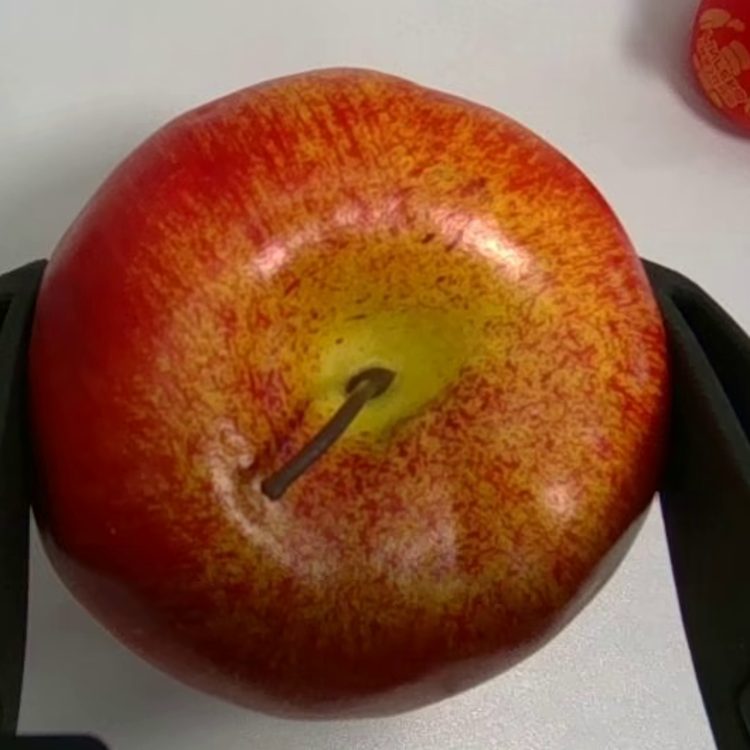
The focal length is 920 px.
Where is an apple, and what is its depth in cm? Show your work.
Location: (350, 347)
Endpoints: (348, 70), (348, 715)
Span in the image = 715 − 70 = 645 px
Physical span ≈ 6.8 cm
Distance from the camera = focal length × physical span ÷ span in the image = 920 × 6.8 ÷ 645 = 9.7 cm
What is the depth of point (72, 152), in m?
0.167
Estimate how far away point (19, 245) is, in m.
0.162
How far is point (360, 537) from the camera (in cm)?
8.8
